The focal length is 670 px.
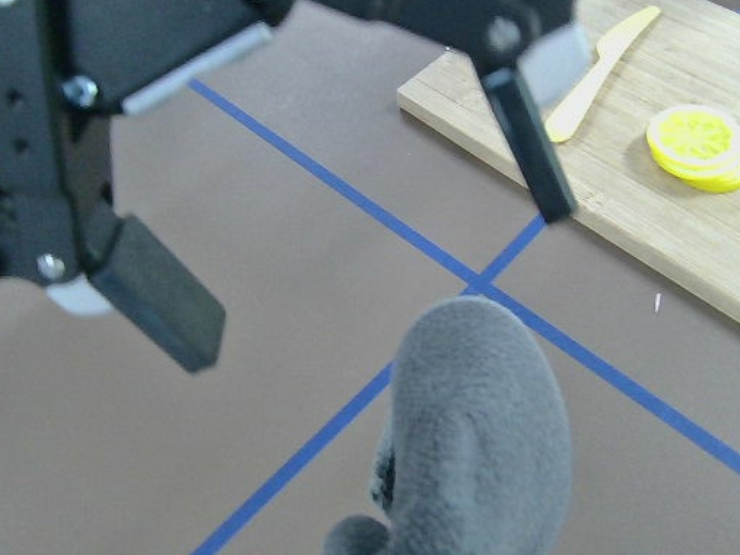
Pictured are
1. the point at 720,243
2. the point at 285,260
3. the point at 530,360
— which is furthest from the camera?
the point at 285,260

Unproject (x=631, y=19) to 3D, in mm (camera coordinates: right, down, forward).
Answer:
(211, -208, 543)

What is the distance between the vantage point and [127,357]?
0.45 metres

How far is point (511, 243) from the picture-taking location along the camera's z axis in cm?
45.9

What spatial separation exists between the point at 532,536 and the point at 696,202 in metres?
0.35

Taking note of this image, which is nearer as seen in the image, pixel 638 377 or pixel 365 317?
pixel 638 377

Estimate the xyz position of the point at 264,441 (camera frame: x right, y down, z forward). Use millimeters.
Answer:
(-63, 99, 406)

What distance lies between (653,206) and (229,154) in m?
0.32

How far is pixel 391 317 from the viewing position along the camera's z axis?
0.44 m

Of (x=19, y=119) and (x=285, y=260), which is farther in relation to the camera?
(x=285, y=260)

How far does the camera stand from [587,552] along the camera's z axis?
1.137 feet

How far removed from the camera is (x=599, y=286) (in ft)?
1.42

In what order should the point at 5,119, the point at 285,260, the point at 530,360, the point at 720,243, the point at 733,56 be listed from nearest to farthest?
the point at 5,119
the point at 530,360
the point at 720,243
the point at 285,260
the point at 733,56

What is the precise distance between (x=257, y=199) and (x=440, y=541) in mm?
402

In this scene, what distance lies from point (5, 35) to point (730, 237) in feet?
1.40

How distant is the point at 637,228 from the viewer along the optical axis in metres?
0.44

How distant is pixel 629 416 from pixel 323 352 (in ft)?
0.62

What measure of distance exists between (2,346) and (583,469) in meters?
0.39

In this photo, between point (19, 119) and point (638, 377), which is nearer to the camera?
point (19, 119)

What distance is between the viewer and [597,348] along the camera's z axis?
408 millimetres

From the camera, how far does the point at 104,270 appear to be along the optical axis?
12.8 centimetres

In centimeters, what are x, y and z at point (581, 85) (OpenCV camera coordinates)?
(15.9, -14.4, 50.6)

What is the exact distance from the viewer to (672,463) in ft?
1.20
